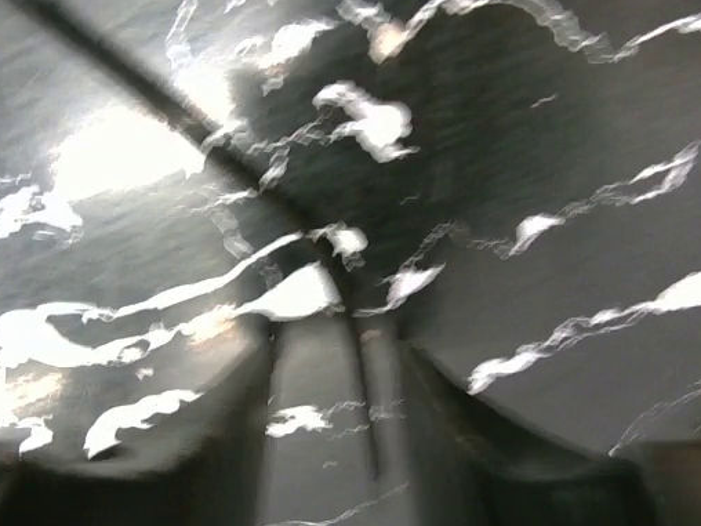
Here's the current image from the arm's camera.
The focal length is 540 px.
the surface at <94, 367> z-depth (cm) ... 15.3
range to the surface at <611, 46> (cm) ... 11.9
the surface at <253, 134> camera range (cm) ... 12.5
